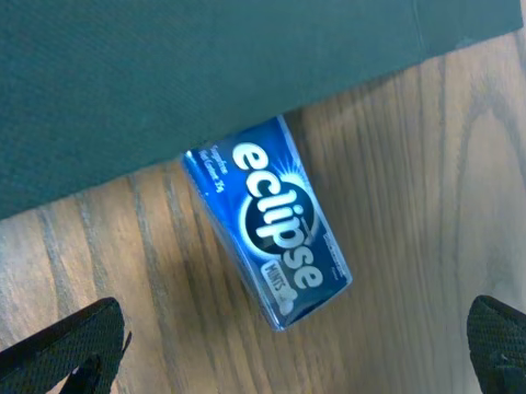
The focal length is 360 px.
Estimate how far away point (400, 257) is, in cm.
19.2
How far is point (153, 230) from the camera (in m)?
0.13
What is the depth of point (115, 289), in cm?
13.2
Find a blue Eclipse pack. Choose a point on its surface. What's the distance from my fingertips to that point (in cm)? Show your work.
Where the fingertips would meet: pixel (289, 325), depth ≈ 9.5 cm
Blue Eclipse pack: pixel (246, 169), depth ≈ 12.2 cm
Forward = object depth - fingertip depth = 12.2 - 9.5 = 2.7 cm
Right of the fingertips ≈ -1.5 cm
Down from the fingertips ≈ -4.4 cm
Total distance = sqrt(forward^2 + right^2 + down^2) = sqrt(2.7^2 + (-1.5)^2 + (-4.4)^2) = 5.4 cm
